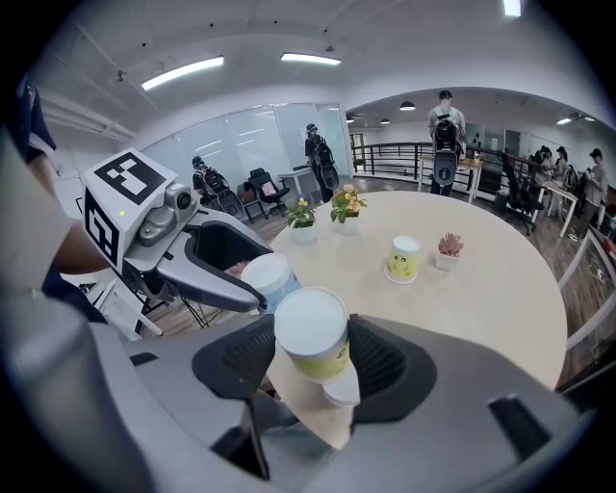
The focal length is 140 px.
Seen from the camera, the yellow cup seen at (313,331) lies at a depth of nine centimetres.
As the crow flies, the yellow cup seen at (313,331) to the surface at (272,182) is three hundred thirty-four centimetres.
Between the surface at (305,162) and the surface at (404,285), the more distant from the lens is the surface at (305,162).
In this photo, of the surface at (276,226) and the surface at (343,197), the more distant one is the surface at (276,226).
The difference in camera distance, the surface at (364,129) minus the surface at (272,182), is one hundred centimetres.
The distance between the lens and the surface at (278,238) is fifty-four centimetres.
